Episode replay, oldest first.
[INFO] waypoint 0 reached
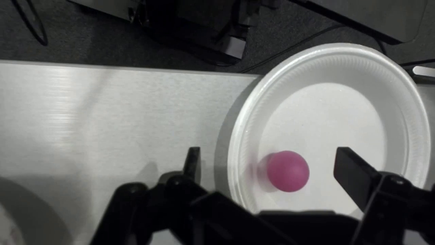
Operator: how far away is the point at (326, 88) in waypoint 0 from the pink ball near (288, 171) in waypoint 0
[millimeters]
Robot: roughly 102 mm
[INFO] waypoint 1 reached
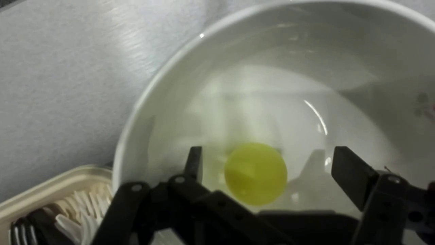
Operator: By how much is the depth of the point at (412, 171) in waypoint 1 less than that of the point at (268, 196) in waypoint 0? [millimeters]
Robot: 111 mm
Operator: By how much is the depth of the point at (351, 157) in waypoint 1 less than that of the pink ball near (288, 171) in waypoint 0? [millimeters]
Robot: 84 mm
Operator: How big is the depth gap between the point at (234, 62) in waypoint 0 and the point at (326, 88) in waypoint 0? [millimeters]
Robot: roughly 766 mm
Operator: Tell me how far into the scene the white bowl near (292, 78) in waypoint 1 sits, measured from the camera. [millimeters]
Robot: roughly 162 mm
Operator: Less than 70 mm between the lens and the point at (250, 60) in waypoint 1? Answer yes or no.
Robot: no
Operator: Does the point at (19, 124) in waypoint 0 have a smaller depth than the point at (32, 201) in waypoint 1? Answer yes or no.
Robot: no
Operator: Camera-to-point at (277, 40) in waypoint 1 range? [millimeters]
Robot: roughly 125 mm
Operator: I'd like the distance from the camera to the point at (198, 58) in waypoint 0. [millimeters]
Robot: roughly 1019 mm
